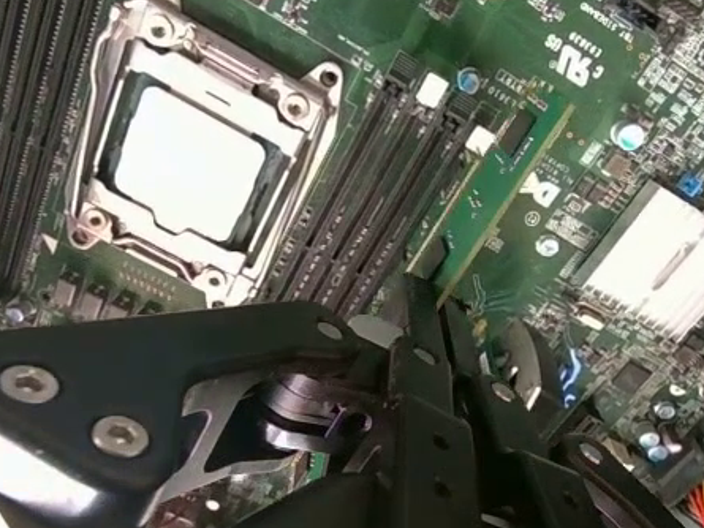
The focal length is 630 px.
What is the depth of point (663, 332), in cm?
23.7
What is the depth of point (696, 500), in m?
0.243
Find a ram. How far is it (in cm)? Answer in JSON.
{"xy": [488, 187], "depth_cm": 16.7}
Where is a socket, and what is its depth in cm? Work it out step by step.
Position in the image: (192, 155)
Opposite edges: (151, 265), (233, 42)
Span in the image = √((233 - 151)² + (265 - 42)²) = 238 px
Physical span ≈ 8.3 cm
Depth = focal length · physical span / span in the image = 630 · 8.3 / 238 = 22.0 cm
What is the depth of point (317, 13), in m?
0.190
